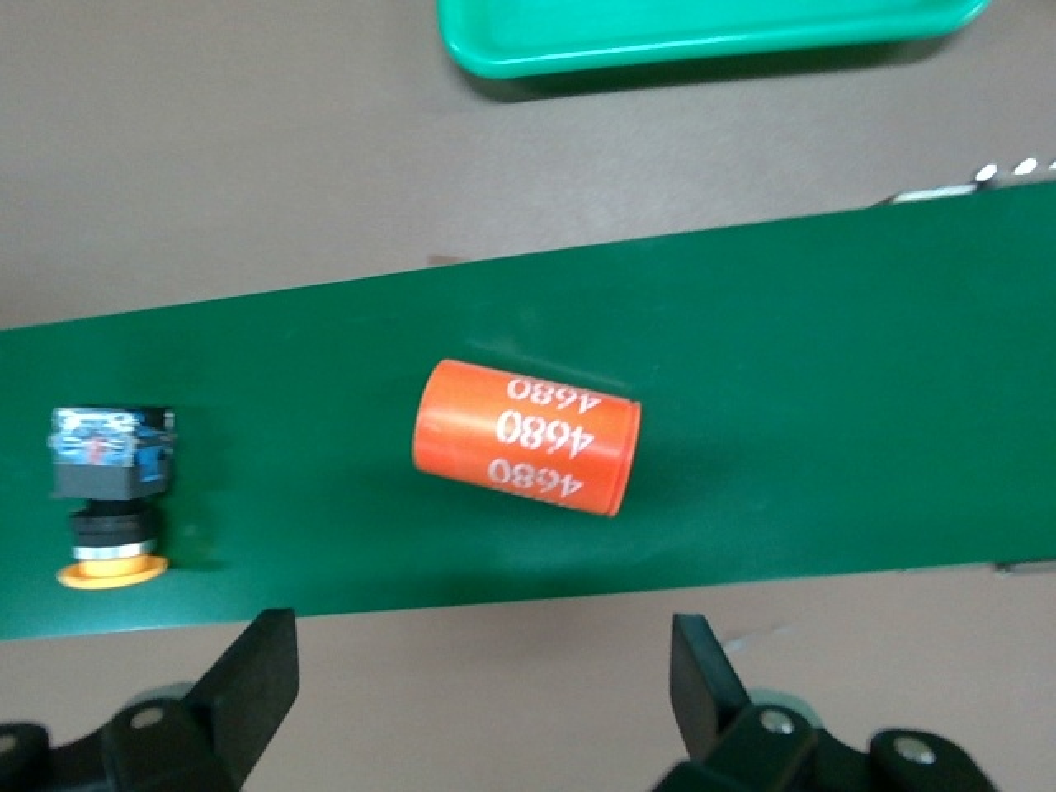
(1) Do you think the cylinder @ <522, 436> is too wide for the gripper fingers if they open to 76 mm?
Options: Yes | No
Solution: No
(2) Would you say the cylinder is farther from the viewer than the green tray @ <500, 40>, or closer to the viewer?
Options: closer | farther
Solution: closer
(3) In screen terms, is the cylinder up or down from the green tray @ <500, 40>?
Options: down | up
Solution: down
